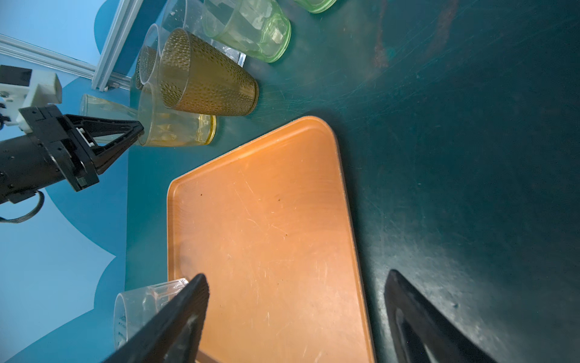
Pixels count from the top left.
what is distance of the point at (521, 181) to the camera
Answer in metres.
roughly 0.119 m
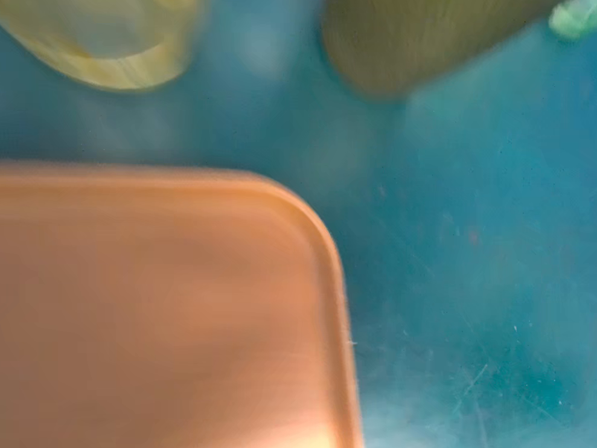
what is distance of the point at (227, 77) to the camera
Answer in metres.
roughly 0.178 m
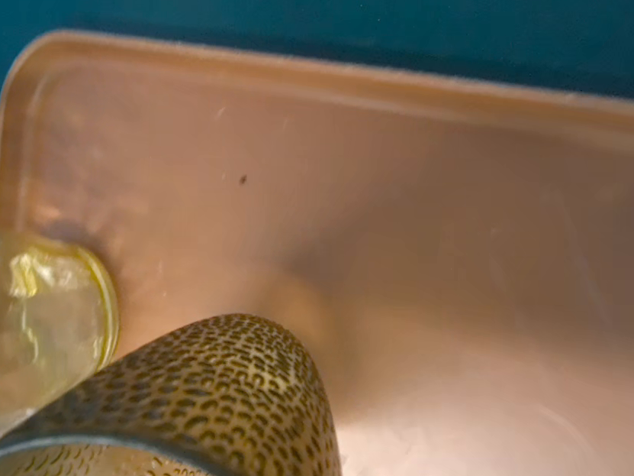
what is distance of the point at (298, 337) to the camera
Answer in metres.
roughly 0.191 m
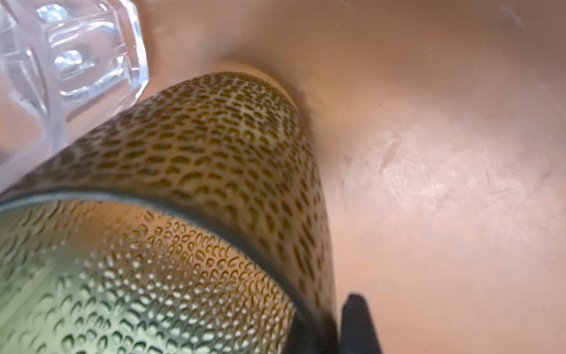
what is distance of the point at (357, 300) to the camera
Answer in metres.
roughly 0.100 m
